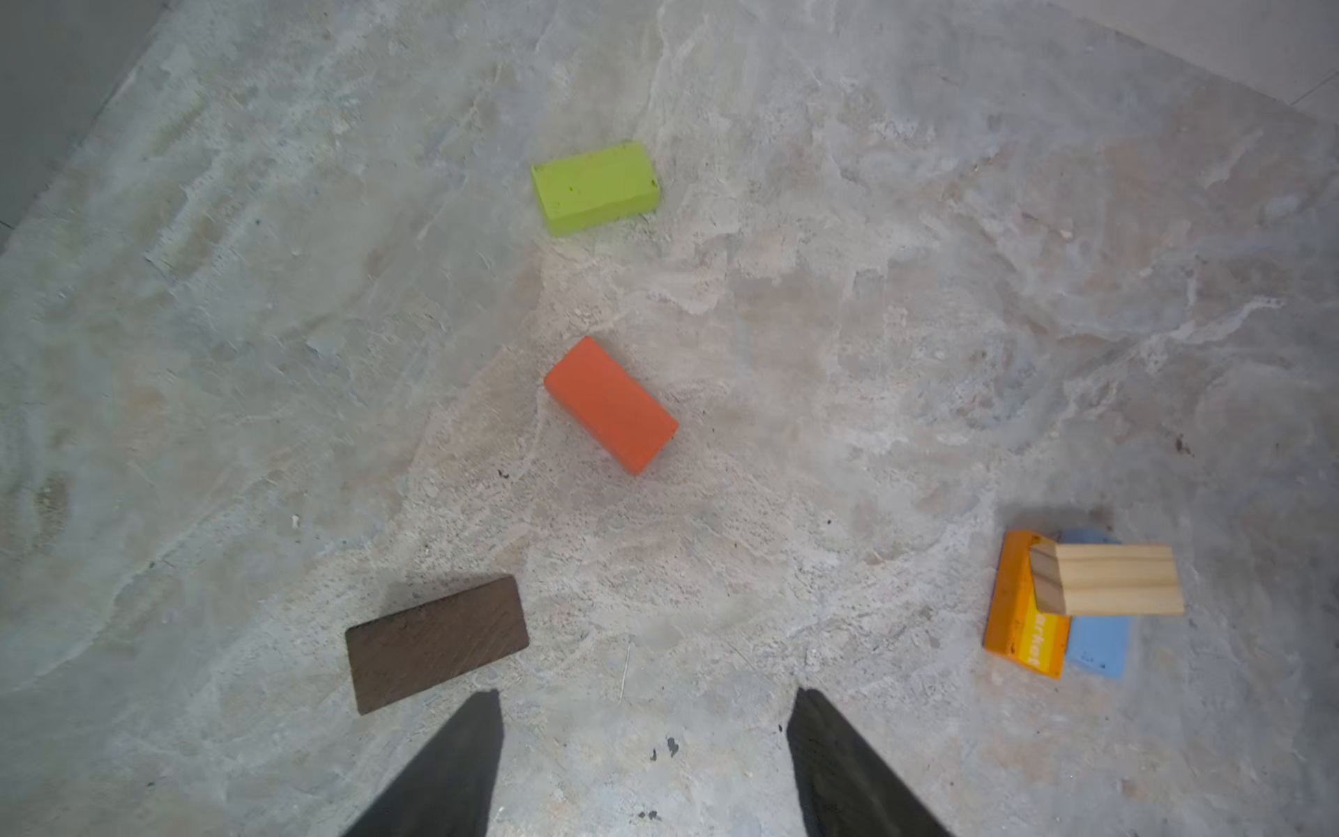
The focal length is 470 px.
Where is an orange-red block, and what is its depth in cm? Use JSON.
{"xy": [611, 405], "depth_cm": 21.7}
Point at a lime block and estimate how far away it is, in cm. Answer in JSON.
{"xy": [593, 187], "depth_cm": 23.8}
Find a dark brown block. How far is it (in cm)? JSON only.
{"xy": [436, 644], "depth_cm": 18.9}
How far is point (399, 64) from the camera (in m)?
0.26
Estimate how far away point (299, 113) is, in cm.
24.4
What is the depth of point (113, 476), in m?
0.20
